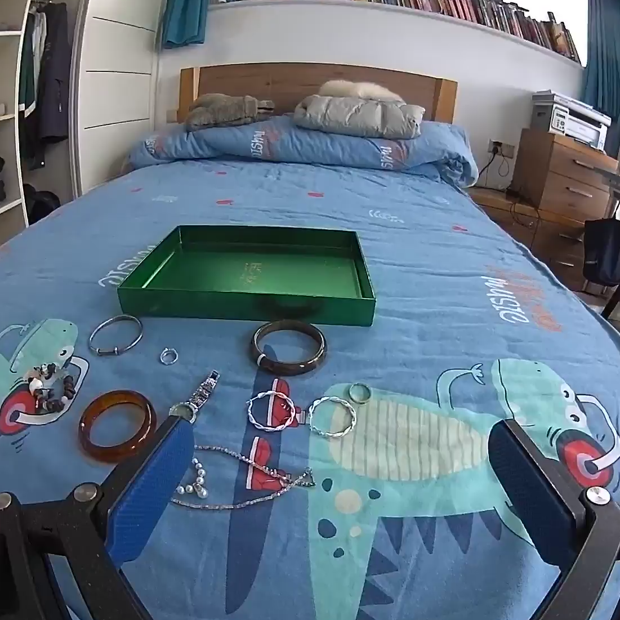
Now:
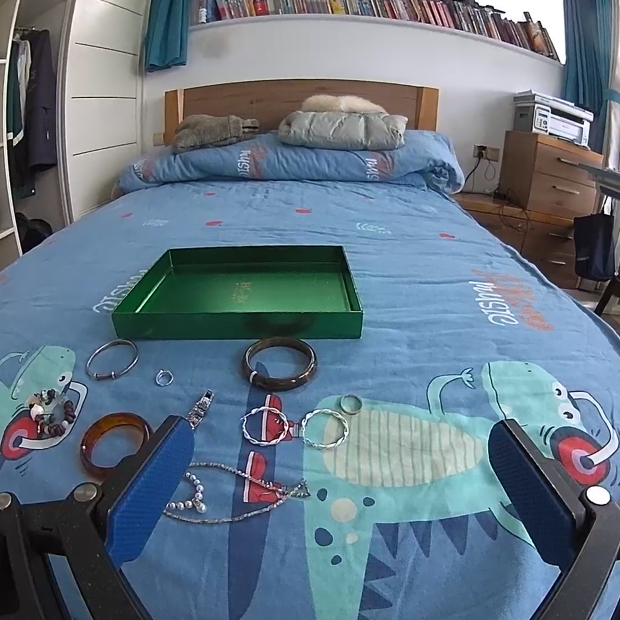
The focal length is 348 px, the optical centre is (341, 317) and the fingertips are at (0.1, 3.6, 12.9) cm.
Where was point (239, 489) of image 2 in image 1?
[242, 476]
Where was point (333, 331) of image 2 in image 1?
[343, 318]
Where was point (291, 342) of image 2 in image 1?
[301, 326]
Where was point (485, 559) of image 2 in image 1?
[488, 558]
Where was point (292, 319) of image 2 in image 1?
[302, 302]
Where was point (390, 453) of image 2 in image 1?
[397, 445]
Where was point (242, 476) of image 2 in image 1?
[245, 462]
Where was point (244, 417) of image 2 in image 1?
[249, 401]
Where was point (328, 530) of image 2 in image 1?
[331, 521]
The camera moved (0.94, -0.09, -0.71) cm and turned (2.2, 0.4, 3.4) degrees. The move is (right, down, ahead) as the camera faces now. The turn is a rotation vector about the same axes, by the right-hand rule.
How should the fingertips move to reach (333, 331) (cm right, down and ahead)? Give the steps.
In image 1: (343, 318)
Lens distortion: small
Without the rotation = (343, 318) rotated by (-2.2, -0.4, -3.4) degrees = (341, 331)
Shift in x = 341 − 333 = 8 px, too small to triangulate
Estimated depth ≈ 38.8 cm
Right of the camera = (x − centre x) × depth ÷ focal length = (333 − 341) × 38.8 ÷ 348 = -0.9 cm
Down from the camera = (y − centre y) × depth ÷ focal length = (331 − 317) × 38.8 ÷ 348 = 1.6 cm
Offset = (right, down, depth) − fingertips = (-0.9, 1.6, 38.8) − (0.1, 3.6, 12.9) = (-1.0, -2.0, 25.9) cm
Would closing now pinch that exact spot? no
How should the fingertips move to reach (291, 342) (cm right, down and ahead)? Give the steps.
In image 1: (301, 326)
Lens distortion: small
Without the rotation = (301, 326) rotated by (-2.2, -0.4, -3.4) degrees = (299, 342)
Shift in x = 299 − 291 = 8 px, too small to triangulate
Estimated depth ≈ 37.1 cm
Right of the camera = (x − centre x) × depth ÷ focal length = (291 − 341) × 37.1 ÷ 348 = -5.3 cm
Down from the camera = (y − centre y) × depth ÷ focal length = (342 − 317) × 37.1 ÷ 348 = 2.7 cm
Offset = (right, down, depth) − fingertips = (-5.3, 2.7, 37.1) − (0.1, 3.6, 12.9) = (-5.4, -0.9, 24.2) cm
Would closing now pinch that exact spot? no
